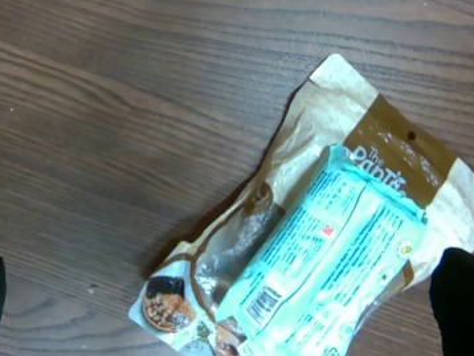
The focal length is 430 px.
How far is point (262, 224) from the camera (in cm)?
27.3
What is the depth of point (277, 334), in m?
0.255
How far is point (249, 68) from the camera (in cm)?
29.8
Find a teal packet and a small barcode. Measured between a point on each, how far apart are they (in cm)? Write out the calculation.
Teal packet: at (338, 249), depth: about 25.2 cm
Small barcode: at (264, 303), depth: about 25.6 cm
Offset in the image plane: about 5.4 cm
Depth offset = 25.6 - 25.2 = 0.4 cm
Distance = sqrt(offset in the image plane^2 + depth offset^2) = sqrt(5.4^2 + 0.4^2) = 5.4 cm
